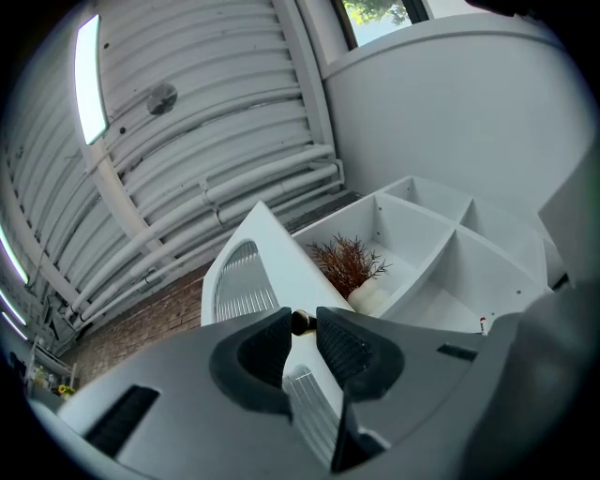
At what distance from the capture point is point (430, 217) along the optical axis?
0.345 metres

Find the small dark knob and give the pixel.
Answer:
(303,322)

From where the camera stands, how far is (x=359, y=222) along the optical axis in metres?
0.553

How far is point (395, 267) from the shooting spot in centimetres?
51.1

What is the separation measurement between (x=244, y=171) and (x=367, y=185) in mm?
1088

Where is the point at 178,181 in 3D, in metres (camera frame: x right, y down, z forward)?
(-1.025, -0.471, 0.913)

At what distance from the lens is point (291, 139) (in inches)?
46.09

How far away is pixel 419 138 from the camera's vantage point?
546 millimetres

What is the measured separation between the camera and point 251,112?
92.9 centimetres

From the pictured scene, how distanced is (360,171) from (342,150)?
0.264 metres

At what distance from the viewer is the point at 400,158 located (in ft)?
2.387

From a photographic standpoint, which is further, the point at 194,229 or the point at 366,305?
the point at 194,229

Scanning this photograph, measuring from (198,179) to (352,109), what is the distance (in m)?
1.337

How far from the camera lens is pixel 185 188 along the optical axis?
961 millimetres

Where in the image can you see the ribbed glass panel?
(234, 287)

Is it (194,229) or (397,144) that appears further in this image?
(194,229)

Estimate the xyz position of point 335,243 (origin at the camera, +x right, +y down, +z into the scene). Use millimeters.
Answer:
(126, 20, 531)

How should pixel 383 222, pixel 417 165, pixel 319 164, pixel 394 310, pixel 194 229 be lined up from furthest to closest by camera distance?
1. pixel 319 164
2. pixel 194 229
3. pixel 417 165
4. pixel 383 222
5. pixel 394 310

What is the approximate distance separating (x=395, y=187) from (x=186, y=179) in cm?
145.6
